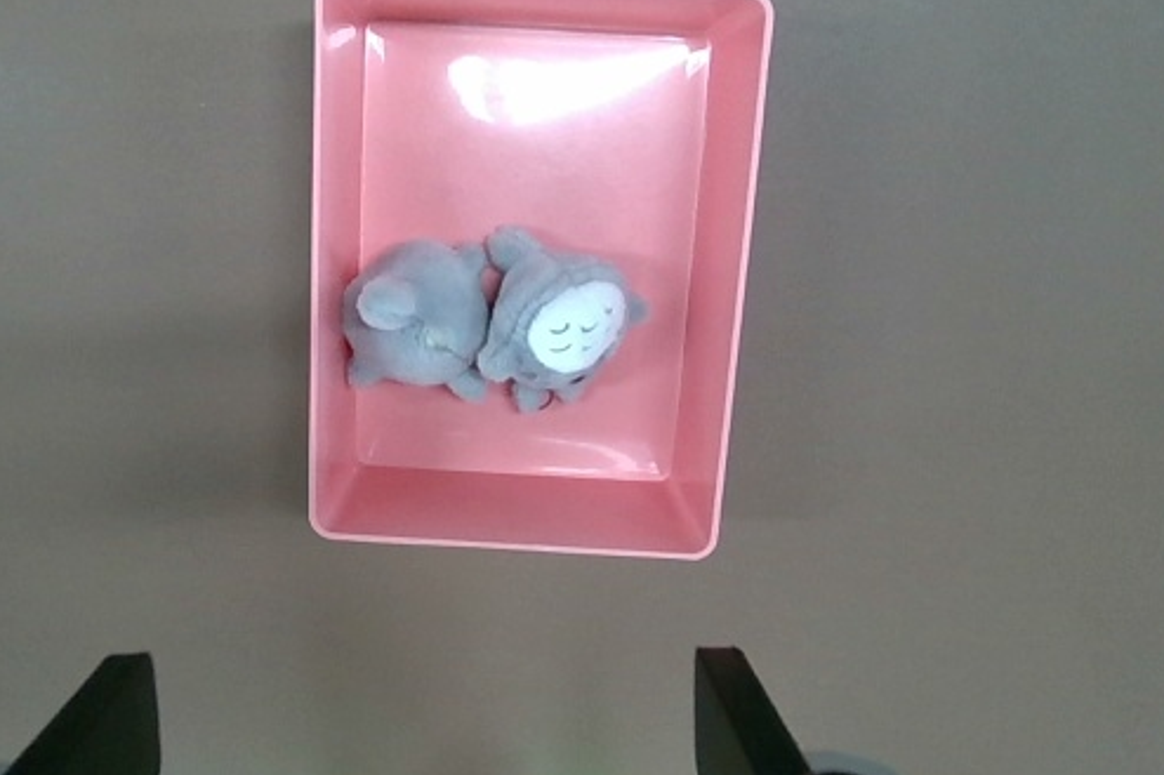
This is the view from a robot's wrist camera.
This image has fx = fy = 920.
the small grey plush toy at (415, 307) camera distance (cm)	53.9
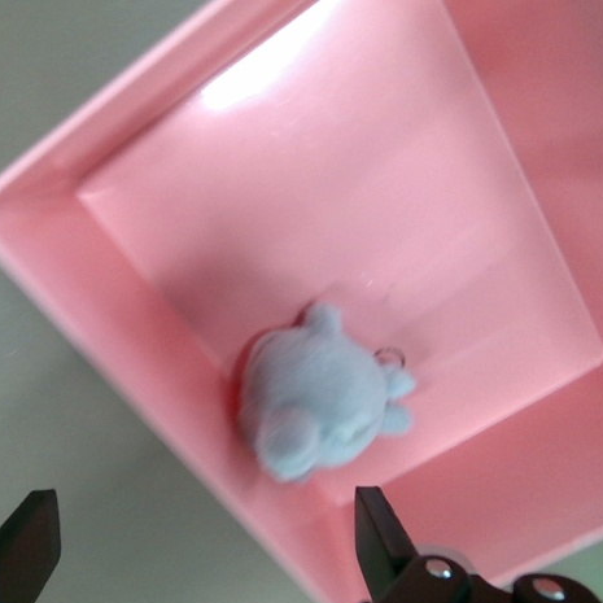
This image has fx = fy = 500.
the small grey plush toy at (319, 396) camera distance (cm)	27.3
